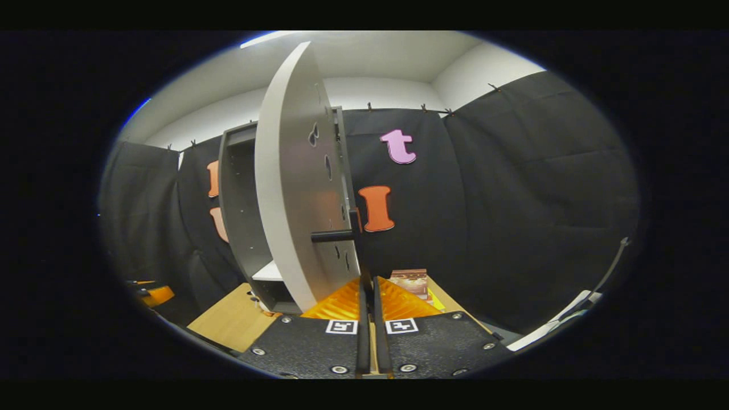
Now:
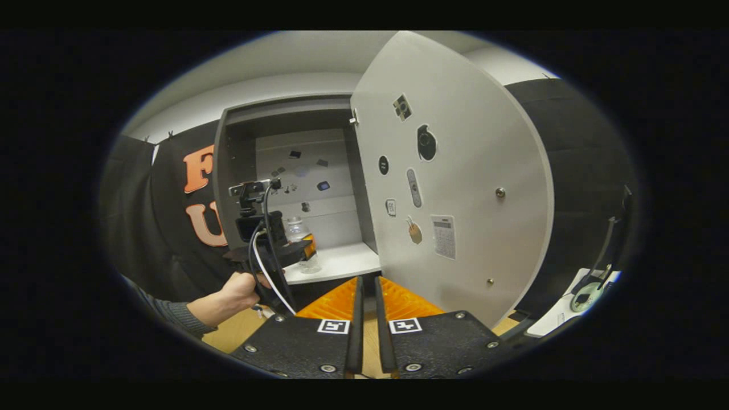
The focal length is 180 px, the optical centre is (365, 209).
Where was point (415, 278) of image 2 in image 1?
hidden
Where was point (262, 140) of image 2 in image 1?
hidden
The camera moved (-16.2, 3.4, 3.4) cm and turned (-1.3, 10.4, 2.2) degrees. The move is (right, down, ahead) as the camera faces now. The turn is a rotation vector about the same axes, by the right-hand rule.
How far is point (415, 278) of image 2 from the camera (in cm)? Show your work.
In image 1: hidden, so can't triangulate
Depth ≈ 28.9 cm
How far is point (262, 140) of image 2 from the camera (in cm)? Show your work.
In image 1: hidden, so can't triangulate
Depth ≈ 63.3 cm
